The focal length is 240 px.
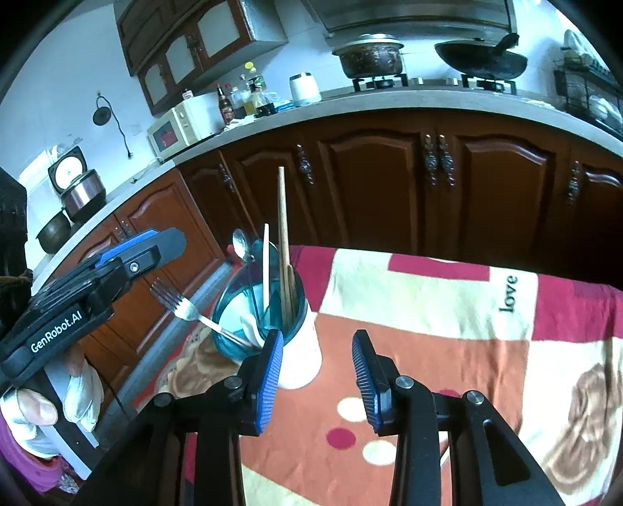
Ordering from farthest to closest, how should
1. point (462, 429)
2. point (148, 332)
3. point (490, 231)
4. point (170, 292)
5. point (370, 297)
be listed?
point (148, 332) → point (490, 231) → point (370, 297) → point (170, 292) → point (462, 429)

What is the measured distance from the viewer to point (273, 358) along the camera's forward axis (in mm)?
102

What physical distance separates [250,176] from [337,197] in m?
0.367

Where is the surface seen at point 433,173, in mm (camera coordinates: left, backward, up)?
(-322, -550, 279)

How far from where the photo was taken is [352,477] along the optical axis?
196 mm

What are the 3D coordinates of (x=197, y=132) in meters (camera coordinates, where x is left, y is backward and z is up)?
(0.647, -1.051, 0.801)

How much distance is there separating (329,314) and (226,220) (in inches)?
38.05

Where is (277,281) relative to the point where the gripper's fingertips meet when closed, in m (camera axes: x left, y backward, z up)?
(0.046, -0.169, 0.031)

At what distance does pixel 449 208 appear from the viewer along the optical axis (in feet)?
1.959

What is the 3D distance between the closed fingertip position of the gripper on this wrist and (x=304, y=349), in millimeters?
134

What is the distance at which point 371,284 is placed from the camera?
363 mm

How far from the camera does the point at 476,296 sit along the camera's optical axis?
28.2 cm

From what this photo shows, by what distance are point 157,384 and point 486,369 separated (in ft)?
1.797

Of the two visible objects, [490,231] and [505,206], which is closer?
[505,206]

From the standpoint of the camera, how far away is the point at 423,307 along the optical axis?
1.044 ft

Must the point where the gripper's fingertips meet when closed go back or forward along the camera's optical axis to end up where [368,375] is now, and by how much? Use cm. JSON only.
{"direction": "back", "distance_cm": 4.2}

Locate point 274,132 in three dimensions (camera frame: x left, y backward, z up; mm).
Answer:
(128, -678, 471)

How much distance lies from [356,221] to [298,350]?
0.643 m

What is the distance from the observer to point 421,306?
1.051 ft

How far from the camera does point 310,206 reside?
850 millimetres

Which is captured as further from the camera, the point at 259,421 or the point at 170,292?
the point at 170,292

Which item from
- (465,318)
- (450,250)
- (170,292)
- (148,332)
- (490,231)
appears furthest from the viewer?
(148,332)

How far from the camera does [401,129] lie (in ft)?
1.667

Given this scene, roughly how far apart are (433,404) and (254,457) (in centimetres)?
28.0

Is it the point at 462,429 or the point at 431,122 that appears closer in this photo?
the point at 462,429

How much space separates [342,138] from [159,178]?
36.46 inches

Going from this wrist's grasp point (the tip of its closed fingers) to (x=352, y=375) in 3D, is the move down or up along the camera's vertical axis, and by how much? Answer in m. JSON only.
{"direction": "down", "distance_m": 0.094}
